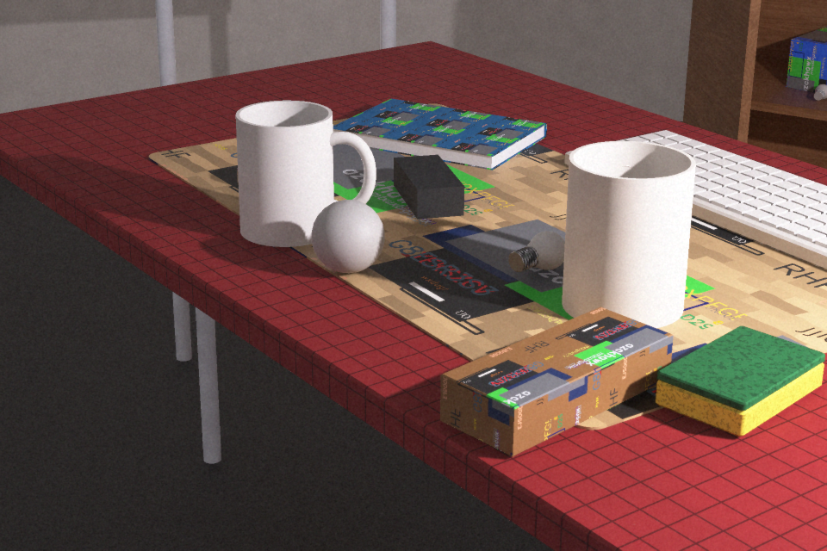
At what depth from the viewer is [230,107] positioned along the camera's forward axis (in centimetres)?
158.0

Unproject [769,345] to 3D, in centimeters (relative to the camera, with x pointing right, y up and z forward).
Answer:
(23.5, -4.6, 97.5)

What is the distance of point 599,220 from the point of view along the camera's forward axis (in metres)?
1.030

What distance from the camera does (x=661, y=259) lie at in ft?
3.402

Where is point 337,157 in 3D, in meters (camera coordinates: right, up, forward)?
(-0.073, 0.113, 1.417)

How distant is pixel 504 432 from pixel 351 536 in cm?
129.3

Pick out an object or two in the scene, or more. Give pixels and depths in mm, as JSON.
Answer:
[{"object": "sponge", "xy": [739, 380], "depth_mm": 928}, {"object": "box", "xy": [554, 380], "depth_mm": 906}]

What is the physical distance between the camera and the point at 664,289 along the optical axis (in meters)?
1.049

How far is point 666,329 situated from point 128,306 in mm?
1976

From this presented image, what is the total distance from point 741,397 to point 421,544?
1266 mm

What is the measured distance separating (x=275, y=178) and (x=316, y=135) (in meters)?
0.047

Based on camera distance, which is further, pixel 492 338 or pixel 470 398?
pixel 492 338

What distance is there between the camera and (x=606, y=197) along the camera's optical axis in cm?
102.1

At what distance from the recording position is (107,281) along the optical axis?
300.4cm

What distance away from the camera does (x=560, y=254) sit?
44.99 inches

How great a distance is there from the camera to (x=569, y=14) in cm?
388.4

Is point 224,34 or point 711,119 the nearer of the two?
point 711,119

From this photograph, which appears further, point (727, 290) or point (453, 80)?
point (453, 80)
